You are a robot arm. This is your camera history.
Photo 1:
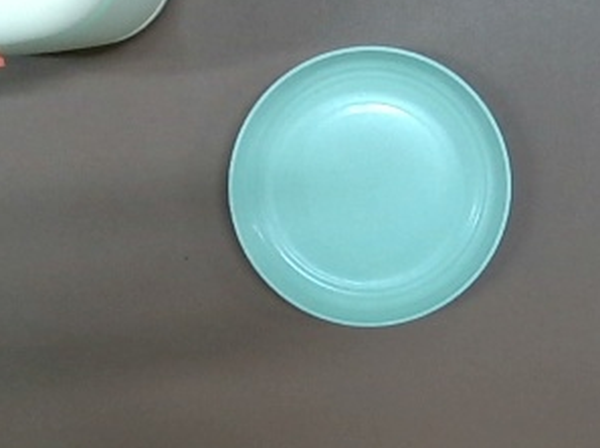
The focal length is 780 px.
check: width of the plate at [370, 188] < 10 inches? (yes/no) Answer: Yes
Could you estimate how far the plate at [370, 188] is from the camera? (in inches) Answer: 22.1
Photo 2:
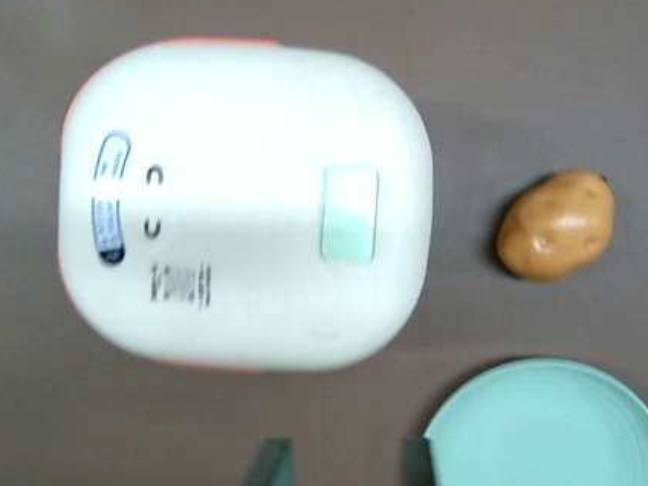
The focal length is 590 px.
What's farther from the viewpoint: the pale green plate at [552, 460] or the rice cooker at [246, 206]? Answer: pale green plate
